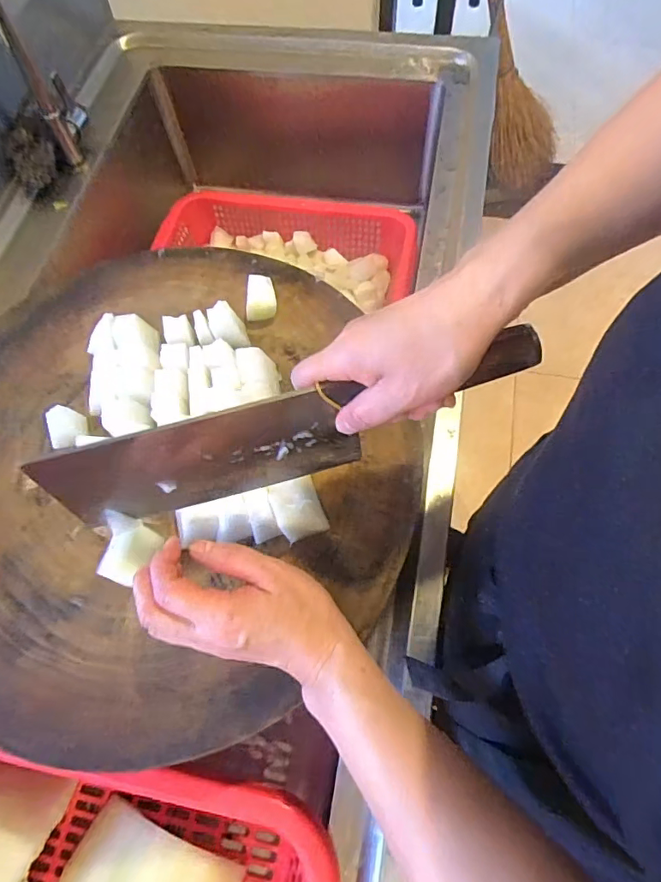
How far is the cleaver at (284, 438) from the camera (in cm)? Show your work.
Opposite edges: (42, 490), (543, 356)
Physical span ≈ 33.9 cm
Span in pixels = sqrt((543 - 42)^2 + (490 - 356)^2) = 519 px
Focal length ≈ 500 px
Depth = focal length * physical span / span in pixels = 500 * 33.9 / 519 = 32.7 cm
